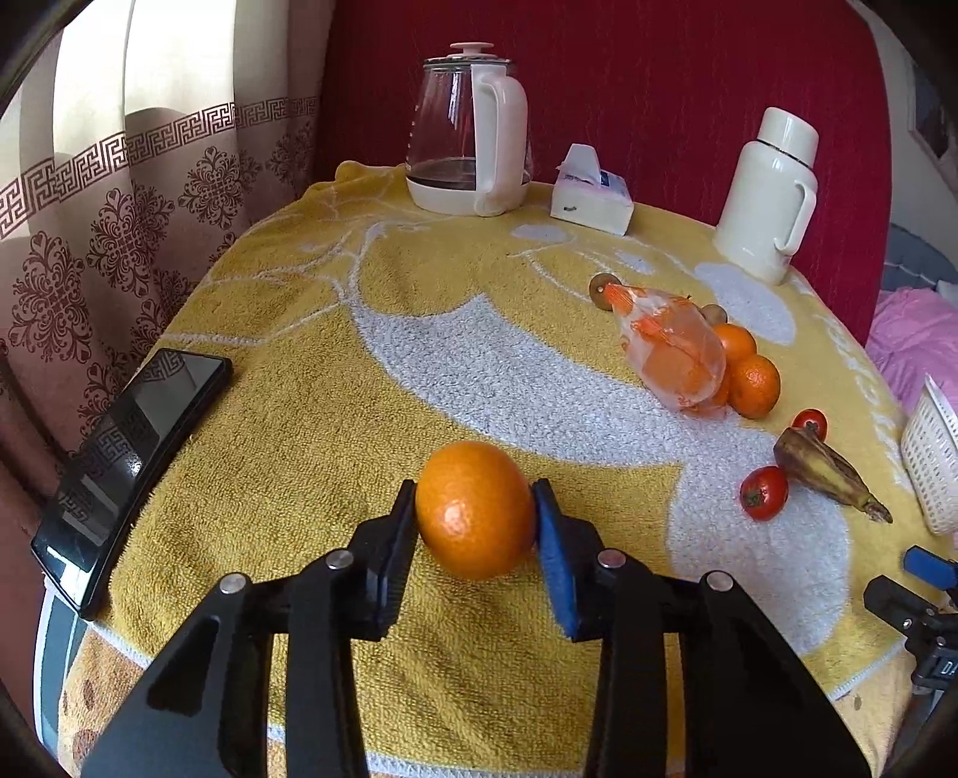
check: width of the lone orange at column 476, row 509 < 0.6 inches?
no
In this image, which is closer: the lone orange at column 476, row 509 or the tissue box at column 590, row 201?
the lone orange
